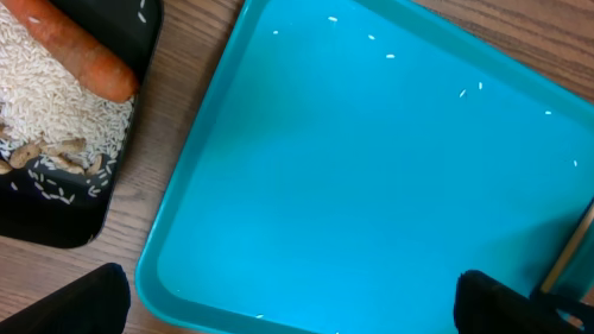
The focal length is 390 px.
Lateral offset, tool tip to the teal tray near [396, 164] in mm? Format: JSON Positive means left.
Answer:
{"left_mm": -85}
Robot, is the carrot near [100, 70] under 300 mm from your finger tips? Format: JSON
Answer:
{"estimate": true}
